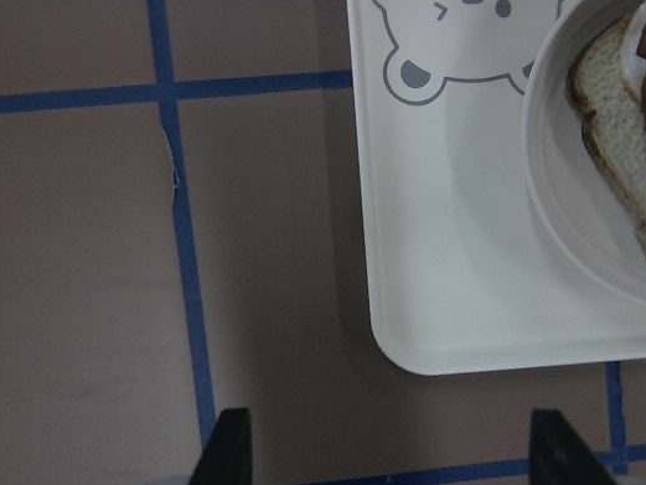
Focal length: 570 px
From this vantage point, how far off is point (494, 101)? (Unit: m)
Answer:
Roughly 0.329 m from the viewpoint.
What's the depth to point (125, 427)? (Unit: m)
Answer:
Roughly 0.352 m from the viewpoint.
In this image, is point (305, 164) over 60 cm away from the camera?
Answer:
no
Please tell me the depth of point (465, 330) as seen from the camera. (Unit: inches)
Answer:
Close to 13.3 in.
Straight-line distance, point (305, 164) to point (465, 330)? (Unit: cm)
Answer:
About 13.6 cm apart.
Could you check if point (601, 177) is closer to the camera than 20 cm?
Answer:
no
